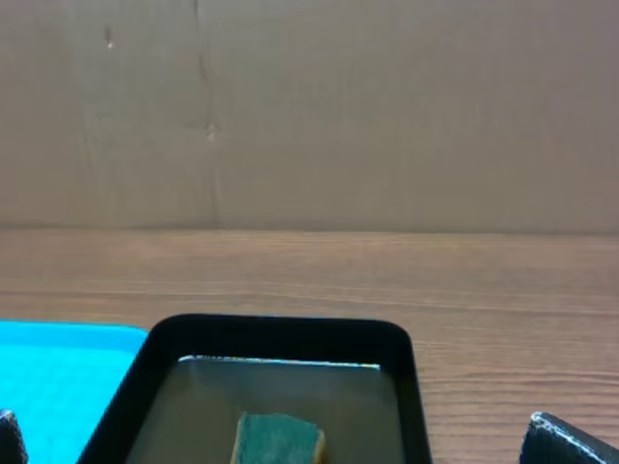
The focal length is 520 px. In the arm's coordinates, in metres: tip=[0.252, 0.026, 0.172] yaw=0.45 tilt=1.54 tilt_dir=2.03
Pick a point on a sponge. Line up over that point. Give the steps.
Sponge: at (279, 444)
Going straight down, the gripper lands: below the image
Gap right in the image ≈ -0.002 m
Gap up in the image ≈ 0.140 m
Image right, in the arm's axes = (cos(yaw), sin(yaw)) = (cos(0.45), sin(0.45)) = (0.900, 0.435)
Image up, in the arm's axes = (-sin(yaw), cos(yaw)) = (-0.435, 0.900)
Move = gap right × image right + gap up × image up = -0.002 × (0.900, 0.435) + 0.140 × (-0.435, 0.900) = (-0.063, 0.125) m
New position = tip + move = (0.252, 0.026) + (-0.063, 0.125) = (0.189, 0.151) m
Length of the move = √((-0.063)² + 0.125²) = 0.140 m
Lined up before the move (within 0.02 m)? 0.140 ≥ 0.02, so no
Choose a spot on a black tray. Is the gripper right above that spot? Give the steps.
Black tray: at (322, 370)
Going straight down, the gripper lands: below the image
Gap right in the image ≈ 0.029 m
Gap up in the image ≈ 0.240 m
Image right, in the arm's axes = (cos(yaw), sin(yaw)) = (cos(0.45), sin(0.45)) = (0.900, 0.435)
Image up, in the arm's axes = (-sin(yaw), cos(yaw)) = (-0.435, 0.900)
Move = gap right × image right + gap up × image up = 0.029 × (0.900, 0.435) + 0.240 × (-0.435, 0.900) = (-0.078, 0.229) m
New position = tip + move = (0.252, 0.026) + (-0.078, 0.229) = (0.174, 0.255) m
Length of the move = √((-0.078)² + 0.229²) = 0.242 m
Lined up (within 0.02 m)? 0.242 ≥ 0.02, so no
